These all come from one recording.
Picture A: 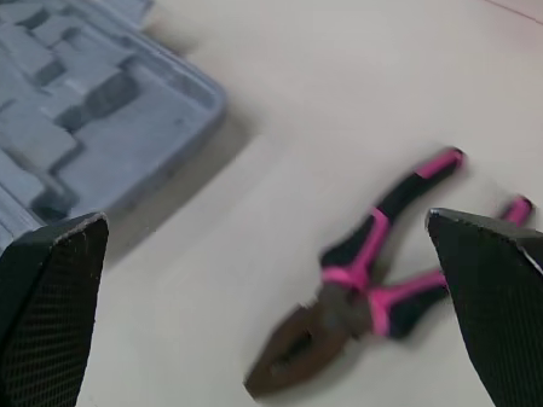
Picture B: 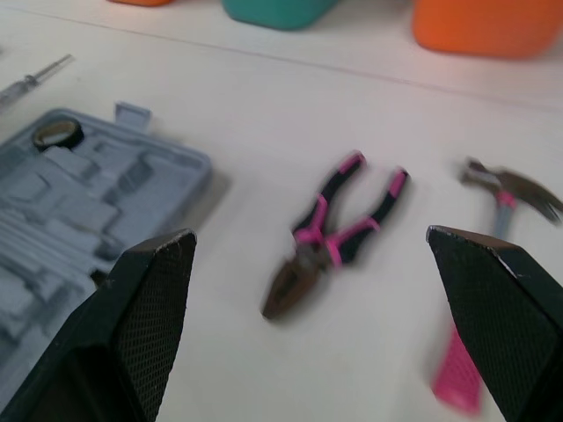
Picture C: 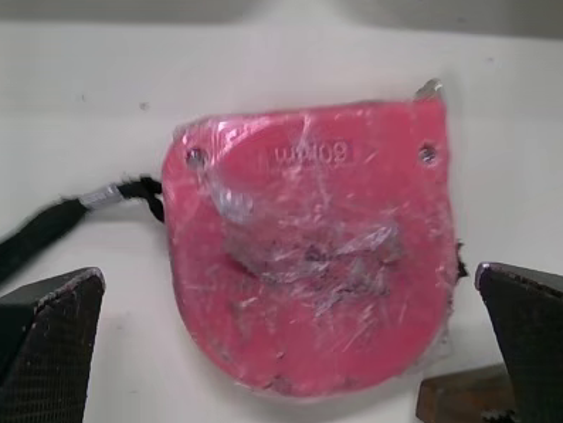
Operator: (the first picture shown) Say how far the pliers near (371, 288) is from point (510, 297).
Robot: That's roughly 133mm.
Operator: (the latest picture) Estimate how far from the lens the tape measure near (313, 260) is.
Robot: Somewhere near 109mm.
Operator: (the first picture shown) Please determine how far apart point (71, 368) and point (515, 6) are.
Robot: About 355mm, straight-line.
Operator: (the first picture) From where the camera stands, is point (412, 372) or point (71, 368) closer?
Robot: Going with point (71, 368).
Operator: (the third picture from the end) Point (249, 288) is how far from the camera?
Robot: It's roughly 219mm from the lens.
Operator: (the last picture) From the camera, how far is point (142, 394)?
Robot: I'd estimate 119mm.
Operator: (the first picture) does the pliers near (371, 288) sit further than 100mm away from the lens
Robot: Yes.
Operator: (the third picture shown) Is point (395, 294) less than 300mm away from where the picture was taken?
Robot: Yes.
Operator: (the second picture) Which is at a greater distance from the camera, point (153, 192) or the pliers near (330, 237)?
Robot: Point (153, 192) is further.
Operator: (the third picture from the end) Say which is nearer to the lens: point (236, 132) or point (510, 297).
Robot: Point (510, 297) is the nearer one.
